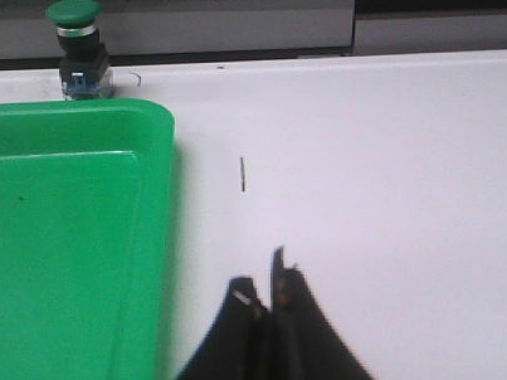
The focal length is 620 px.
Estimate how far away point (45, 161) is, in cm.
41.2
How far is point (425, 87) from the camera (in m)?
0.498
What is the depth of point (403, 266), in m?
0.330
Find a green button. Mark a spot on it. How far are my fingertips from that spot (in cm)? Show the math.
Where the fingertips would meet: pixel (272, 322), depth ≈ 11.7 cm
Green button: pixel (72, 13), depth ≈ 43.8 cm
Ahead = object depth - fingertip depth = 43.8 - 11.7 = 32.1 cm
Right of the fingertips ≈ -13.3 cm
Down from the fingertips ≈ -13.0 cm
Distance = sqrt(ahead^2 + right^2 + down^2) = sqrt(32.1^2 + (-13.3)^2 + (-13.0)^2) = 37.1 cm
